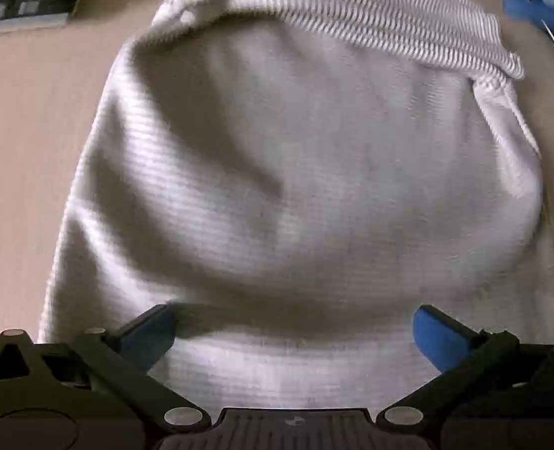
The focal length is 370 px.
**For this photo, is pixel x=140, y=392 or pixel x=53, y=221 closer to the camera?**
pixel x=140, y=392

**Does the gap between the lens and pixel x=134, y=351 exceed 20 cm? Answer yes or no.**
no

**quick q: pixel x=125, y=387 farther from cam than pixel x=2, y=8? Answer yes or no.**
no

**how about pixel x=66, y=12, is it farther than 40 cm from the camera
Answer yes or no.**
no

